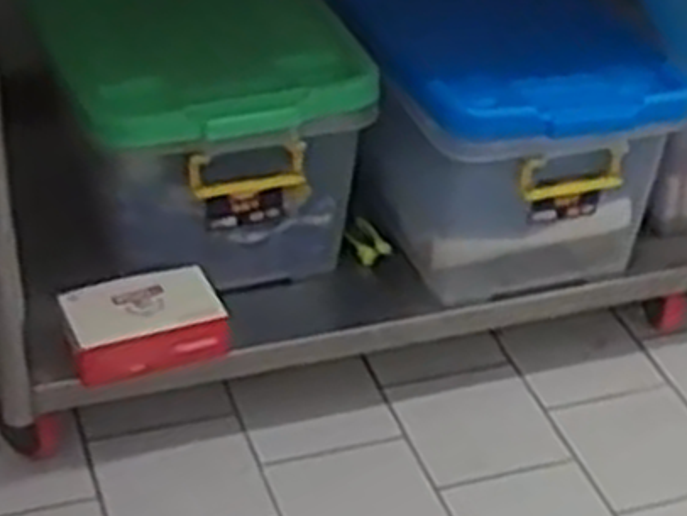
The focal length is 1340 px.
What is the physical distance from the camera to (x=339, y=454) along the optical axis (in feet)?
5.667

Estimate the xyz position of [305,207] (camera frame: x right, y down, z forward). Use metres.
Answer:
(-0.047, -0.063, 1.675)

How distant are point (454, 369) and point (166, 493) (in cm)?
44.6

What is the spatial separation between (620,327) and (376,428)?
40.8 cm

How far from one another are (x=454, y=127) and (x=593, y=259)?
0.294m

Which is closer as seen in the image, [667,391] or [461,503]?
[461,503]

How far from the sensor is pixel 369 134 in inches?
63.74

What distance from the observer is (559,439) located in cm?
175.9

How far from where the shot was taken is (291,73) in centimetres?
160.3

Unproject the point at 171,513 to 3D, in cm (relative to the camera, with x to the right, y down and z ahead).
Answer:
(-20.9, 31.1, 162.4)

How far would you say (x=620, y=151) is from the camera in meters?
1.591

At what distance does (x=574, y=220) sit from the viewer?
1694 mm

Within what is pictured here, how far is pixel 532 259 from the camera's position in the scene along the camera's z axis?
172.1 cm

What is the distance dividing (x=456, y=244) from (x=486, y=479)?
0.304 metres

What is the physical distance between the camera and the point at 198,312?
158.1cm

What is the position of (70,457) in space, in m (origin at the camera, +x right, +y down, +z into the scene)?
(-0.348, 0.255, 1.711)

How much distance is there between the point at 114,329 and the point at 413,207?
407mm

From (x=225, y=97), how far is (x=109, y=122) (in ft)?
0.455

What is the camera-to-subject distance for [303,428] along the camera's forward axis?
1.768 metres

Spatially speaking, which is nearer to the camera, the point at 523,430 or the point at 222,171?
the point at 222,171
